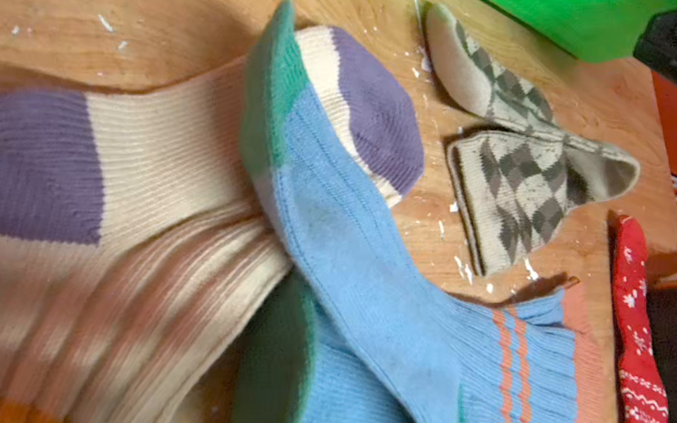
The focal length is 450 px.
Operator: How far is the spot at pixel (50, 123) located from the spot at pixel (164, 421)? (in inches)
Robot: about 3.0in
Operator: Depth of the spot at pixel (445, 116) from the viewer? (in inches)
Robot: about 10.5in
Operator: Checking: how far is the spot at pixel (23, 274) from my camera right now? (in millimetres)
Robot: about 98mm
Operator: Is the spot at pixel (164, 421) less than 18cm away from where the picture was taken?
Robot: yes
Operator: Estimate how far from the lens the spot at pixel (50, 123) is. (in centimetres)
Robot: about 10.5cm
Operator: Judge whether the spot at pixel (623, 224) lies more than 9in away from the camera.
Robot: yes
